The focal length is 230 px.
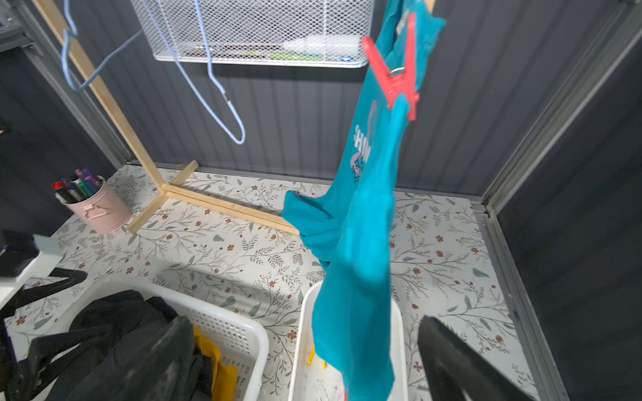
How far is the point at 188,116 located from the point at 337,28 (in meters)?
0.494

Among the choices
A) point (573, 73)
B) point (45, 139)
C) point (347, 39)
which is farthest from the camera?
point (45, 139)

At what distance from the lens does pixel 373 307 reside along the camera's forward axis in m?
0.148

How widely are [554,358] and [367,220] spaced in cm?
57.7

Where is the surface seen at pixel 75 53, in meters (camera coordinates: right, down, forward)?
(-0.442, -0.247, 0.389)

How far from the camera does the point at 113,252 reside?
550mm

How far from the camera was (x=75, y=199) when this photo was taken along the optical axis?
507 millimetres

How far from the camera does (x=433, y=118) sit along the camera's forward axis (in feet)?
1.815

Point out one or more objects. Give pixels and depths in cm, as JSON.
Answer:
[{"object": "red clothespin", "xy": [396, 77], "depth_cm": 14.4}]

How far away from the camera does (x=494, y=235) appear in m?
0.601

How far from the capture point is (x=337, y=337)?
19.7 centimetres

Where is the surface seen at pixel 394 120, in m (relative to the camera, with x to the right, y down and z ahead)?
(0.043, -0.045, 0.141)

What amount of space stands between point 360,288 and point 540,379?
1.618 feet

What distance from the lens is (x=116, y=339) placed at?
1.031ft

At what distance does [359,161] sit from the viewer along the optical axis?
433 millimetres

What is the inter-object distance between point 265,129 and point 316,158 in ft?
0.534

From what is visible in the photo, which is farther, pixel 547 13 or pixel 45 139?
pixel 45 139

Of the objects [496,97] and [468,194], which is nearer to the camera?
[496,97]
